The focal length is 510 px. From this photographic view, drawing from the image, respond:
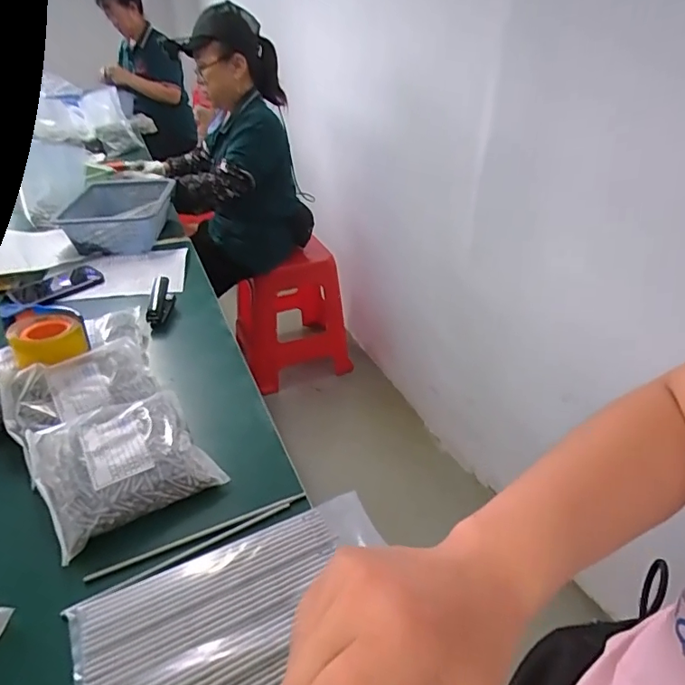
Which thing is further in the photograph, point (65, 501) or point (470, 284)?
point (470, 284)

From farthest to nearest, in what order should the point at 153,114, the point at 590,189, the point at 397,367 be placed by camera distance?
the point at 153,114
the point at 397,367
the point at 590,189

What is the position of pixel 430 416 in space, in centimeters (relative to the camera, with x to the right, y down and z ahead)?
(27.5, 23.0, 159.2)

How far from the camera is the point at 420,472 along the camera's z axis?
179.4cm

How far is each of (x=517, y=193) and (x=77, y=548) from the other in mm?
970

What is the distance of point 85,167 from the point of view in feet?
3.928

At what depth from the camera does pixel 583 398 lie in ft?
4.945

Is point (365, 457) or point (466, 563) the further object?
point (365, 457)

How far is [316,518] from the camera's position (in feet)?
1.905

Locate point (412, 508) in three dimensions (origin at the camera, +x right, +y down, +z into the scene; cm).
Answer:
(23.8, 56.2, 173.2)

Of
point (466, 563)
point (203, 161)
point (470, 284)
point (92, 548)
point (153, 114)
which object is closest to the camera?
point (466, 563)

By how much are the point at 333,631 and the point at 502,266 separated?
1.183m

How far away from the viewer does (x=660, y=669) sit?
0.286 m

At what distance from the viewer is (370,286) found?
61.62 inches

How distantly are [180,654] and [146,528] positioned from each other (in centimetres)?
16.0

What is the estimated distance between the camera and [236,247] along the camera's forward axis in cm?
153.3

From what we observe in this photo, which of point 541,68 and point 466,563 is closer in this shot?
point 466,563

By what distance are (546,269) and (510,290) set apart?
105 mm

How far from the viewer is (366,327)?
1.770 meters

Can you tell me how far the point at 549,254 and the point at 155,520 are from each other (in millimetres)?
1027

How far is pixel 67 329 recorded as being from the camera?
0.746 m

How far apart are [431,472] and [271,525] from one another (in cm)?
130.2

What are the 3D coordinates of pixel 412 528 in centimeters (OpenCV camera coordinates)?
(23.1, 61.4, 168.8)
